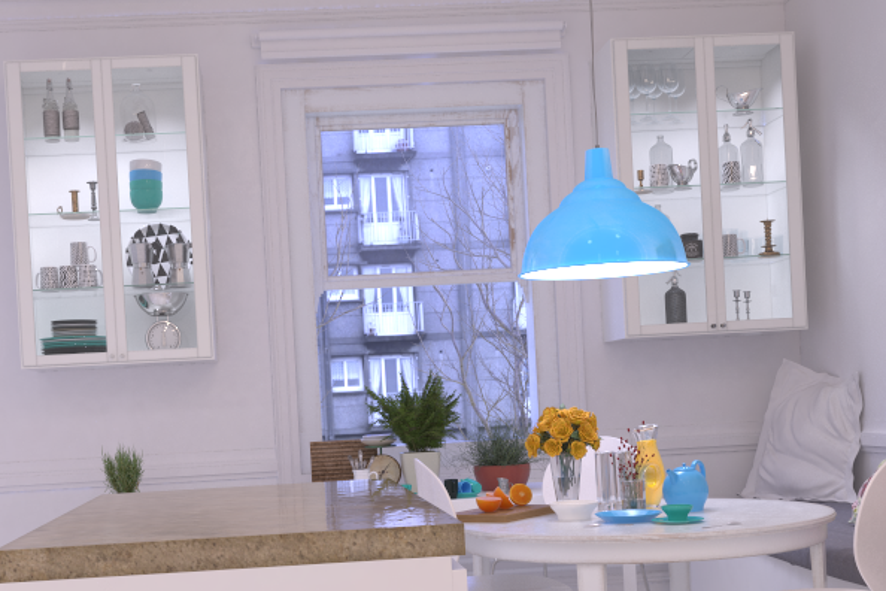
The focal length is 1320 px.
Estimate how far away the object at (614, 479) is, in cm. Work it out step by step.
Endpoints: (618, 450), (618, 509)
True size ≈ 19.0 cm
Apparent size = 509 - 450 = 59 px
Distance = focal length · true size / apparent size = 1320 · 19.0 / 59 = 425.1 cm
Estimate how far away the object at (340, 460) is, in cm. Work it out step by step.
Endpoints: (310, 455), (379, 451)
True size ≈ 30.3 cm
Apparent size = √((379 - 310)² + (455 - 451)²) = 69 px
Distance = focal length · true size / apparent size = 1320 · 30.3 / 69 = 579.7 cm
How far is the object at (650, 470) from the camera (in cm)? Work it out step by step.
Endpoints: (642, 422), (657, 505)
True size ≈ 27.3 cm
Apparent size = √((657 - 642)² + (505 - 422)²) = 84 px
Distance = focal length · true size / apparent size = 1320 · 27.3 / 84 = 429.0 cm
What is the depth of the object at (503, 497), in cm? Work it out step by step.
Endpoints: (476, 502), (531, 492)
True size ≈ 18.1 cm
Apparent size = √((531 - 476)² + (502 - 492)²) = 56 px
Distance = focal length · true size / apparent size = 1320 · 18.1 / 56 = 426.6 cm
